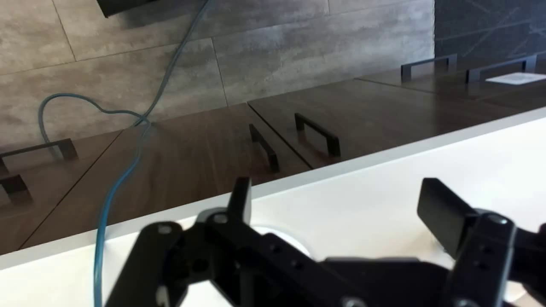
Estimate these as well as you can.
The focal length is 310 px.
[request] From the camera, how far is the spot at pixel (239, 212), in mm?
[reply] 124 millimetres
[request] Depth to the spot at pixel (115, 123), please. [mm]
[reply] 1146 millimetres
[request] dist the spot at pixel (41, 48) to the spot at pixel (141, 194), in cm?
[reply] 86.2 centimetres
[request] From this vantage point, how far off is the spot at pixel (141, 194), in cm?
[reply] 50.9 centimetres
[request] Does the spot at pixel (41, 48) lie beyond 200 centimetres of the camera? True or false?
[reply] false
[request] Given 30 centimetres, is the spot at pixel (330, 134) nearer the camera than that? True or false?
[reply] false
